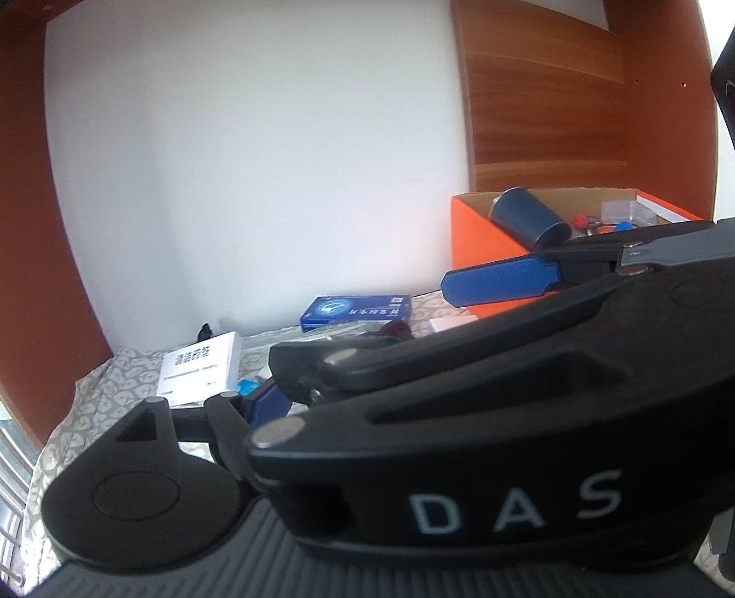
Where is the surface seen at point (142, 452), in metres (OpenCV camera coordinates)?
(-0.053, 0.035, 0.058)

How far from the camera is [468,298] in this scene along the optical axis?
0.157 meters

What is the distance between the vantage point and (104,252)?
0.891 feet

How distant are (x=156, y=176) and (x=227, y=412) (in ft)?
0.947

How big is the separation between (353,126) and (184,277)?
227 mm

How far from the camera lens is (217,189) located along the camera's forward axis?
0.949 feet

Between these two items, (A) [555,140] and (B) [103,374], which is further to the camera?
(A) [555,140]

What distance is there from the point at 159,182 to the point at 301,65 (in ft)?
0.576

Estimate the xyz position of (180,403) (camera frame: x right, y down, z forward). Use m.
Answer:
(-0.149, 0.081, 0.220)

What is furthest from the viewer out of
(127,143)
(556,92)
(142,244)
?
(556,92)

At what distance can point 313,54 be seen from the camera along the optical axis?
26.1cm

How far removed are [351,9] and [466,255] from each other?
0.906 feet

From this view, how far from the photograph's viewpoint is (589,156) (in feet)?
1.246

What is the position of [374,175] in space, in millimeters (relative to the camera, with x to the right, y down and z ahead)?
(-2, -121, 327)

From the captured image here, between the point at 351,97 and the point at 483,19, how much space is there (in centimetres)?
18.1

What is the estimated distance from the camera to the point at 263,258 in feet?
1.080

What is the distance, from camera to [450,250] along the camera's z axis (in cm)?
38.1

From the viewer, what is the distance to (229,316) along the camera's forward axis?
13.46 inches

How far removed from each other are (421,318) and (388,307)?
0.035m

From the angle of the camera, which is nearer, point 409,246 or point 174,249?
point 174,249

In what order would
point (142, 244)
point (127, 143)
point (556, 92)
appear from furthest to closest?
point (556, 92) → point (142, 244) → point (127, 143)

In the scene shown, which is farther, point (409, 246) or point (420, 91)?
point (409, 246)

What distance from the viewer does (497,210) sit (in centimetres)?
24.1
